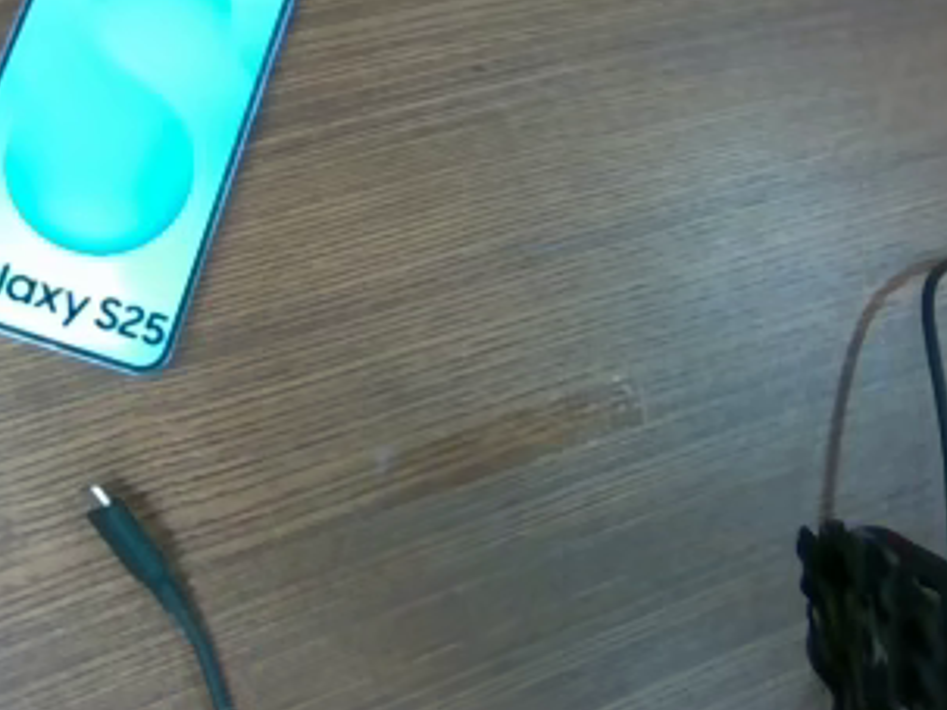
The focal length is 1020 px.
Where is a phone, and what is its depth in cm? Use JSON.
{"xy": [73, 226], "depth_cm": 27.3}
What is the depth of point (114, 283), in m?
0.273
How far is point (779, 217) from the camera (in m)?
0.345
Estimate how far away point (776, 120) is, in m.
0.351
